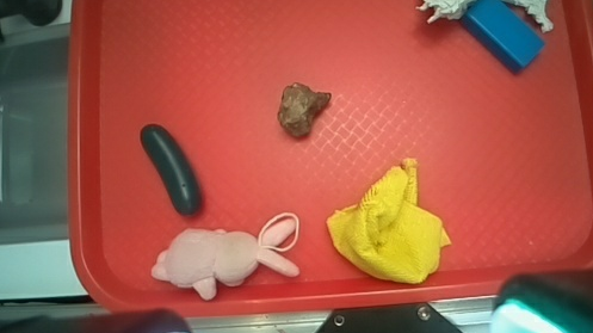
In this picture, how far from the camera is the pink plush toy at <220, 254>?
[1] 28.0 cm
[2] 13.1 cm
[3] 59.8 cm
1
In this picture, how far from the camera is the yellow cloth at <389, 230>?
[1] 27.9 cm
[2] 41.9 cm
1
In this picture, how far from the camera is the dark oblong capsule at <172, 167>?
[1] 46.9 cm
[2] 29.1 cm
2
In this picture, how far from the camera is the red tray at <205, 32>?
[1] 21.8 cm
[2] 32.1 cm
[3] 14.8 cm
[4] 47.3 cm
2
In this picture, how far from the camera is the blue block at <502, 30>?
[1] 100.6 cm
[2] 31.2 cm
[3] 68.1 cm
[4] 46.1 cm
2
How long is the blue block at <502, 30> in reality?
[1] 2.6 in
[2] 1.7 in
1
